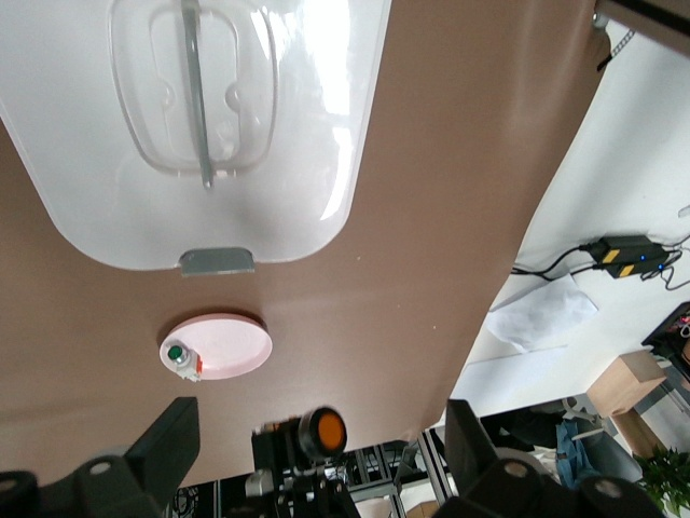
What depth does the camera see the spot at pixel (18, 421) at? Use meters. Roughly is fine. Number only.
0.76

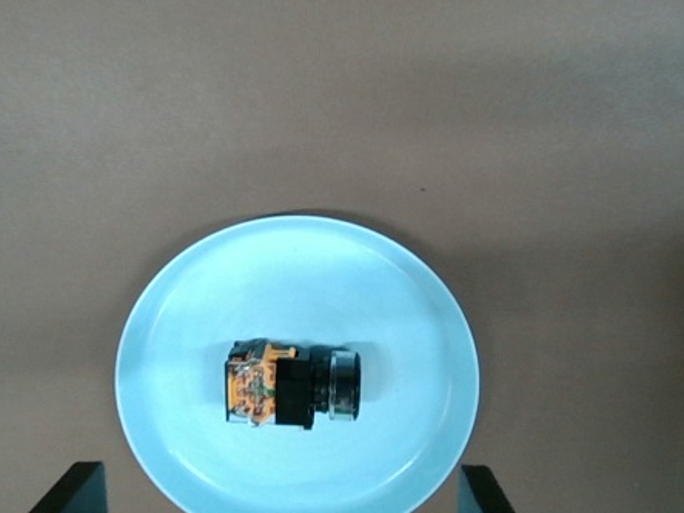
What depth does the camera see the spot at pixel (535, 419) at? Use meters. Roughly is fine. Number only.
0.34

